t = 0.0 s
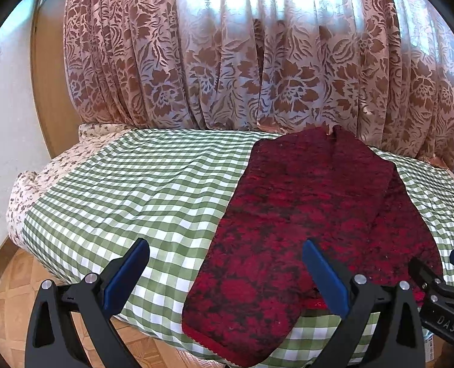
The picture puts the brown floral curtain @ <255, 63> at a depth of 0.458 m.
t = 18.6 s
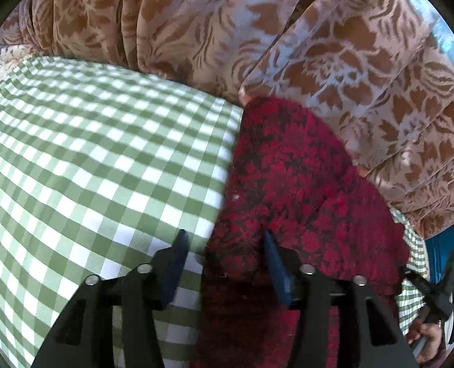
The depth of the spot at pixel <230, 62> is 0.233 m.
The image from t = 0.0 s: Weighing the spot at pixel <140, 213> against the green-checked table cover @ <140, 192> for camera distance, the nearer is the spot at pixel <140, 213>.
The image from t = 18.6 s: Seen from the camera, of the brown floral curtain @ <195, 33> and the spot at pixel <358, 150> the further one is the spot at pixel <358, 150>.
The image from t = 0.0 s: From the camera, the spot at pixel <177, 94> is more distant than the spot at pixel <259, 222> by 0.385 m.
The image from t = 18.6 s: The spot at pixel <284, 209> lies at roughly 0.133 m from the camera.
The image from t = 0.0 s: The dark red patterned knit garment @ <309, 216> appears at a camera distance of 0.181 m.
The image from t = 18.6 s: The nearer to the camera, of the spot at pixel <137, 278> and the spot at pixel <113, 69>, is the spot at pixel <137, 278>.
